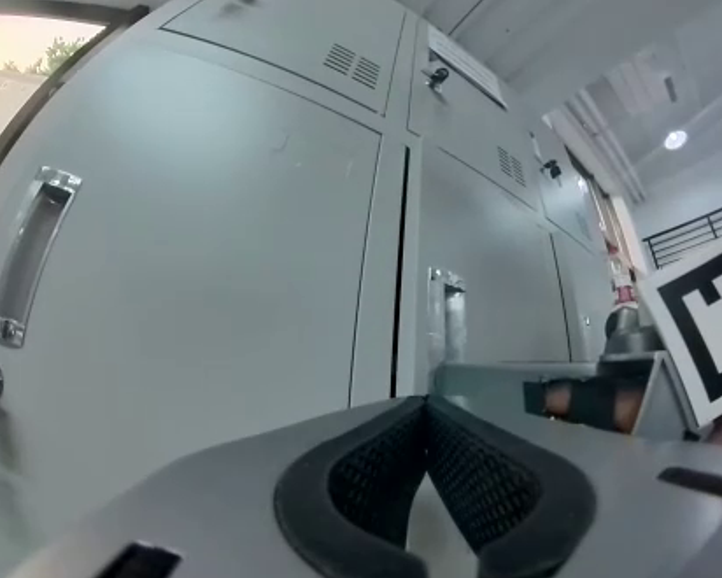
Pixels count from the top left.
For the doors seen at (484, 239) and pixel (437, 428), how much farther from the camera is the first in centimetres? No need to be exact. 18
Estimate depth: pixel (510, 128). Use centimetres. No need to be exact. 41
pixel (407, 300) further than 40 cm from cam no
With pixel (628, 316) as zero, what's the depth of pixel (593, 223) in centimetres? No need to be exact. 40
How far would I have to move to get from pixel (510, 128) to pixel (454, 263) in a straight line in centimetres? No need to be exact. 40
